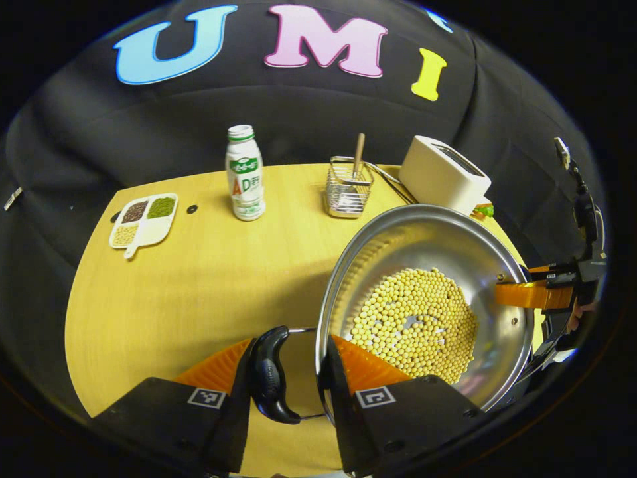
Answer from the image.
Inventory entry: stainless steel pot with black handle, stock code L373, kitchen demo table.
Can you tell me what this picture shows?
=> A gripper with orange fingers is at a metal pot of round yellow beans, above a wooden table with a few kitchen items on it.
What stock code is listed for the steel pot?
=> The stock code listed for the steel pot is L373.
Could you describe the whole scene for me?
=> A light wooden table stands in front of a black cloth backdrop with the colorful letters U, M and I on it. On the table are a divided white dish of grains, a white and green bottle, a small wire basket and a white toaster-like appliance. In front, grippers with orange fingers are at a shiny metal pot holding yellow beans.
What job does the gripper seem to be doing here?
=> Handling a pot of yellow beans
How far is the wooden table at (182, 293) from where the picture was taken? (Unit: cm) No need to be exact.
=> ~27 centimeters
